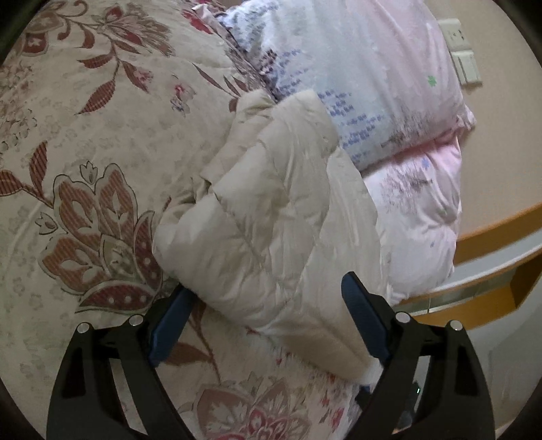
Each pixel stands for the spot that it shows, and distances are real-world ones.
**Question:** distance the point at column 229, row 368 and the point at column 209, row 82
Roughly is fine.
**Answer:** ~26 centimeters

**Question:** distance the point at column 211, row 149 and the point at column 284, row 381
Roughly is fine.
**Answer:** ~22 centimeters

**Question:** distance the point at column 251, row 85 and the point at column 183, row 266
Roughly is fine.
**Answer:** ~26 centimeters

